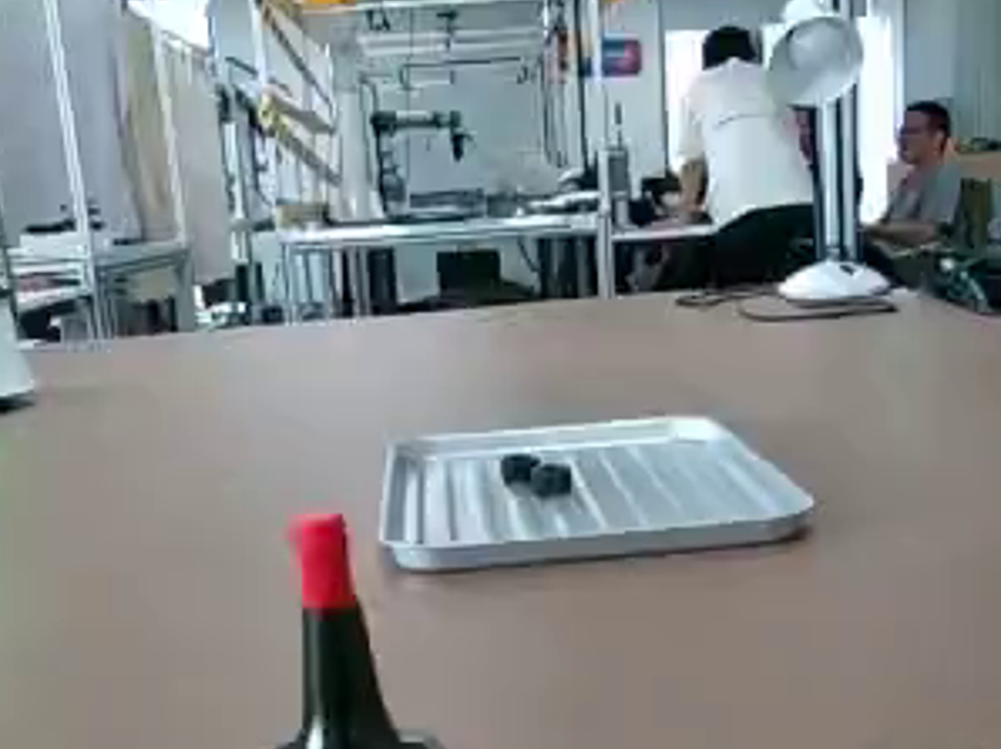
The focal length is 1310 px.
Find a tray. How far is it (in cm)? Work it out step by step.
Location: (660, 481)
Endpoints: (382, 508), (783, 475)
Size in the image = √((783 − 382)² + (508 − 475)²) = 402 px
Real size ≈ 20.2 cm
Distance from the camera = focal length × real size / size in the image = 1310 × 20.2 / 402 = 65.8 cm
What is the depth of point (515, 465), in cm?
71.1
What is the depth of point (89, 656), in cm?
49.2
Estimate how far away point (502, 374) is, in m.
1.15
